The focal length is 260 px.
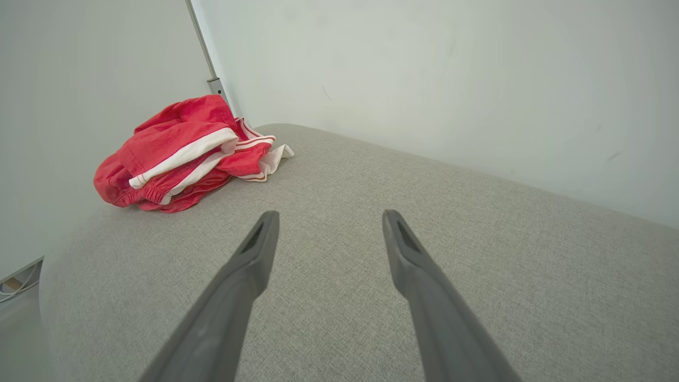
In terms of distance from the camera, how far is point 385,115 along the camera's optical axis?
1.900 ft

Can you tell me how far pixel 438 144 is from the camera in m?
0.529

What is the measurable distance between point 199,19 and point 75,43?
0.328 meters

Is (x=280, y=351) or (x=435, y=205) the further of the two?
(x=435, y=205)

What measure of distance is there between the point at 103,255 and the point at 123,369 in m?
0.166

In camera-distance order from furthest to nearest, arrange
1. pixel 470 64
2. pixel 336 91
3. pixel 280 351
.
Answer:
pixel 336 91 → pixel 470 64 → pixel 280 351

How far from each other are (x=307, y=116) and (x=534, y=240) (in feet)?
2.094

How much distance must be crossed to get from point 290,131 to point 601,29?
0.490 m

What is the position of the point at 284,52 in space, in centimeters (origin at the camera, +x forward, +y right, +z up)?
(68.4, -14.2, 36.2)

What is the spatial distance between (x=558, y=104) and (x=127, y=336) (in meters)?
0.589

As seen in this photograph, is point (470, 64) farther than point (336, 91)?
No

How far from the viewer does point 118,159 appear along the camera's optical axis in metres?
0.338

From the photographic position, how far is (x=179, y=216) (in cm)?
33.2

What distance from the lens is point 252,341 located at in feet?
0.643

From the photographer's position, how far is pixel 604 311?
17.8cm

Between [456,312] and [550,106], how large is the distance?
45.1 centimetres

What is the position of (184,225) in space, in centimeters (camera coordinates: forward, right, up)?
(31.6, -18.8, -4.4)

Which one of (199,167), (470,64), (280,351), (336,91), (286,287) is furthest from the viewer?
(336,91)

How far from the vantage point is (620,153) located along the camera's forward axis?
34.7 cm

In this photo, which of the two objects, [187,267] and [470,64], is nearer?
[187,267]

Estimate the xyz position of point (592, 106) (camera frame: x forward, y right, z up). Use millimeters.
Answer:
(345, 353, 114)

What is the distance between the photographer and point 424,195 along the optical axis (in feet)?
0.997

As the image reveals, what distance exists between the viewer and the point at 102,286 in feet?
0.886
